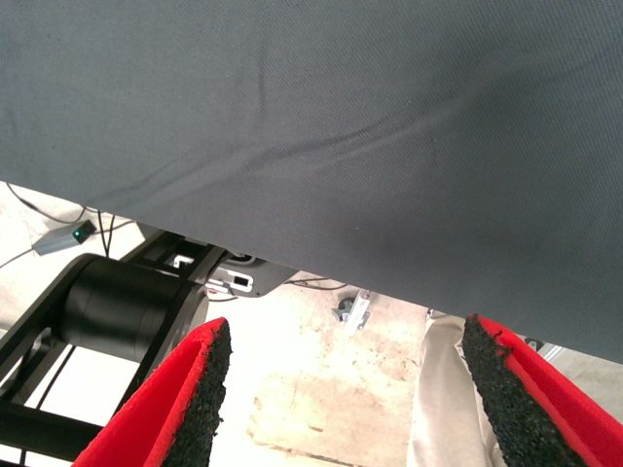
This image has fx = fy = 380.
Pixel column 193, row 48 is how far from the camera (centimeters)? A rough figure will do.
15 cm.
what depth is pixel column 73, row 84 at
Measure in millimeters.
167 mm.
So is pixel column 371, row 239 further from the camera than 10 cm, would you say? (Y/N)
Y.
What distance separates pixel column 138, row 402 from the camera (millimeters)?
68 mm.
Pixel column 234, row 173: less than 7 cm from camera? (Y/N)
N.
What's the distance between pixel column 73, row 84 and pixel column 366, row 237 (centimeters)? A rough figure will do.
15 cm.
